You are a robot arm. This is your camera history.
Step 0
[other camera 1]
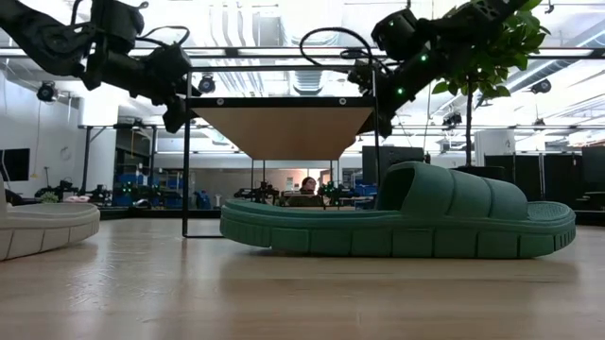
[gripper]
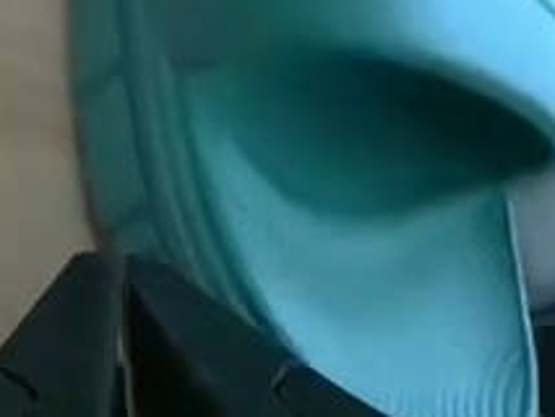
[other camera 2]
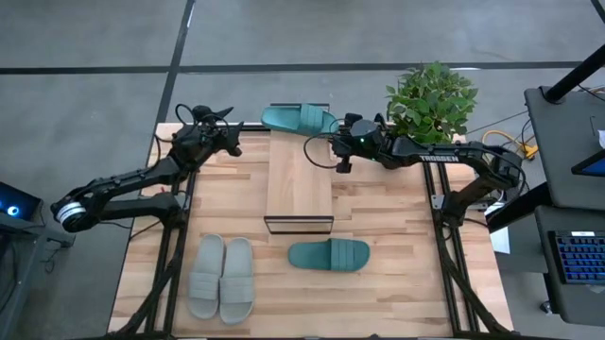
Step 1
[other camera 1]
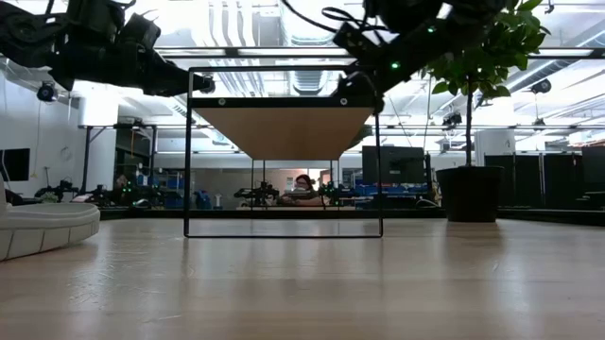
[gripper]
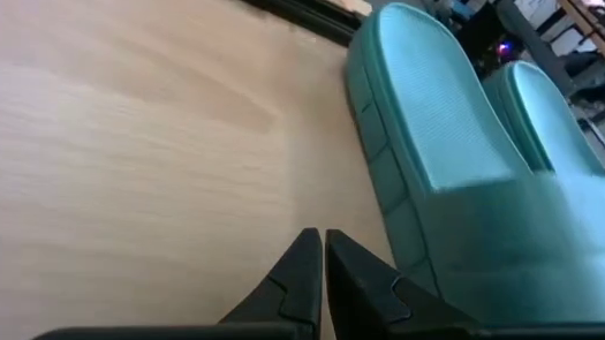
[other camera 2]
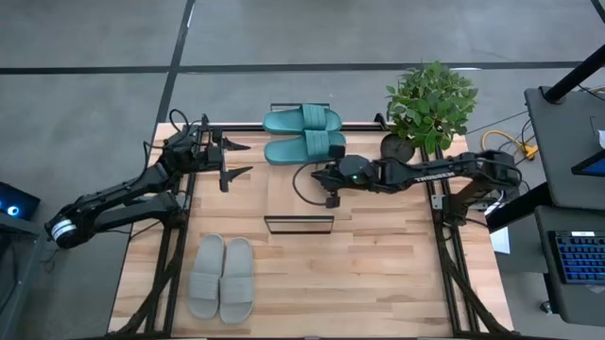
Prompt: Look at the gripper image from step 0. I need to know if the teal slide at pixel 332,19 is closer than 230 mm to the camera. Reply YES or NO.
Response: YES

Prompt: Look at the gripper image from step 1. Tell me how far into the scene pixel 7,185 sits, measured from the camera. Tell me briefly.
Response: Pixel 7,185 lies at roughly 91 mm from the camera.

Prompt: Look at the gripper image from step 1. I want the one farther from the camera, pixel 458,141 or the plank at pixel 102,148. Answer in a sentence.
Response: Between pixel 458,141 and the plank at pixel 102,148, the object deeper in the scene is pixel 458,141.

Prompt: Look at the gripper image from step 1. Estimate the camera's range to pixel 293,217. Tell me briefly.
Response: The picture puts pixel 293,217 at a depth of 130 mm.

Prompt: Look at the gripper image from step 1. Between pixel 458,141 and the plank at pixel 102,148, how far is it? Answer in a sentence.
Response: The 3D distance between the plank at pixel 102,148 and pixel 458,141 comes to 144 mm.

